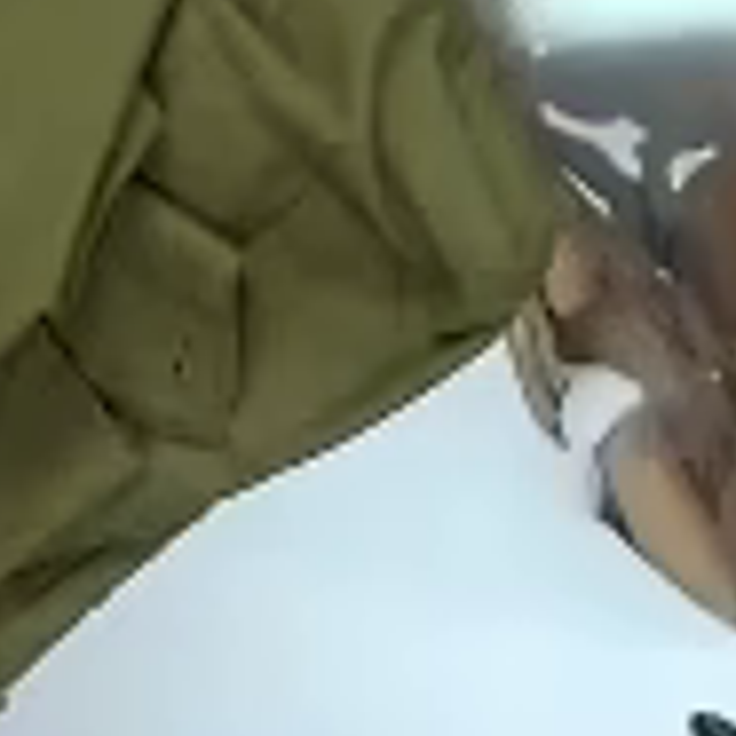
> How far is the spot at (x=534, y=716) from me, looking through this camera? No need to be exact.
About 42 centimetres
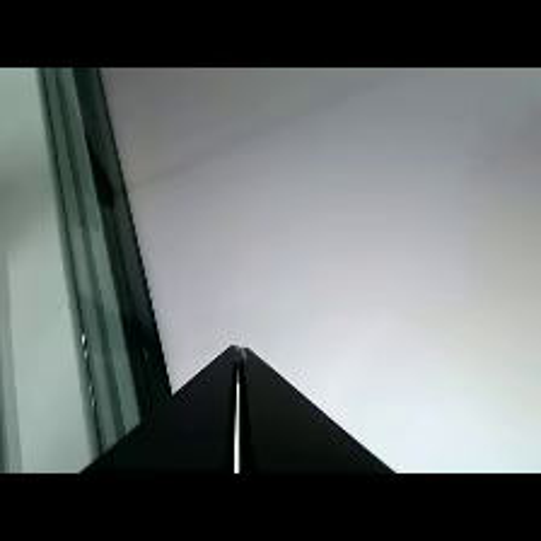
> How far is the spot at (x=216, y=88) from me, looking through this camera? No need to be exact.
About 58 centimetres
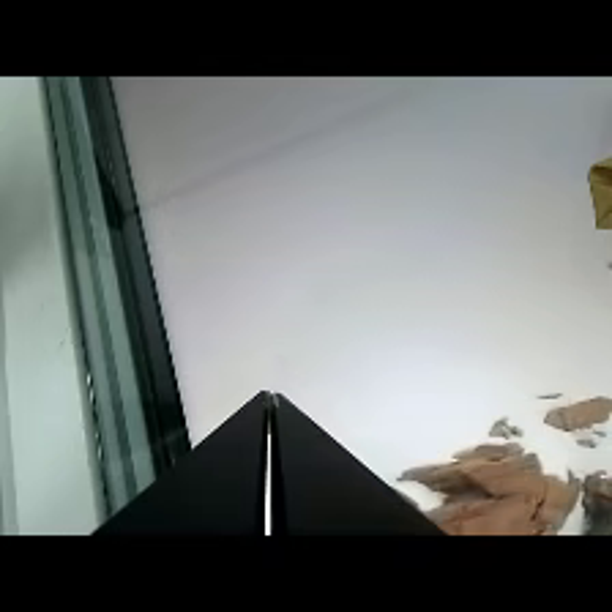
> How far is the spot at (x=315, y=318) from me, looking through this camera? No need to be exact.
About 45 centimetres
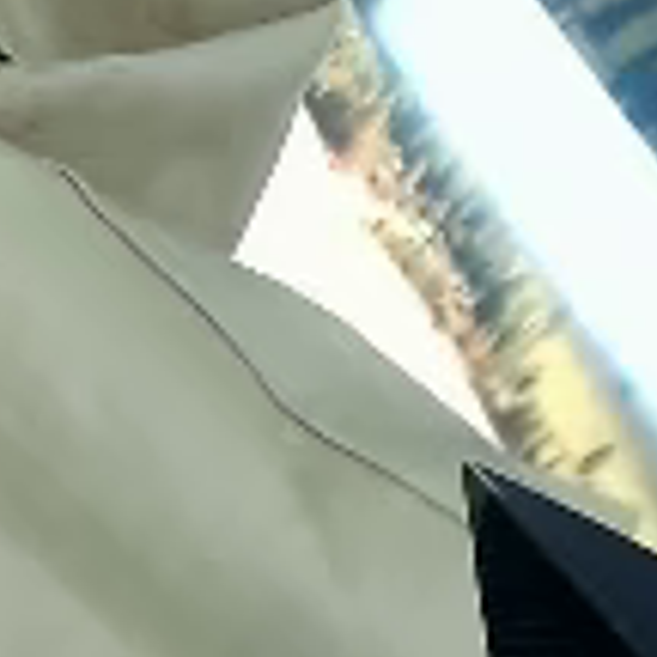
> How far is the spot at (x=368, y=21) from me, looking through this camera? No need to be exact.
About 54 centimetres
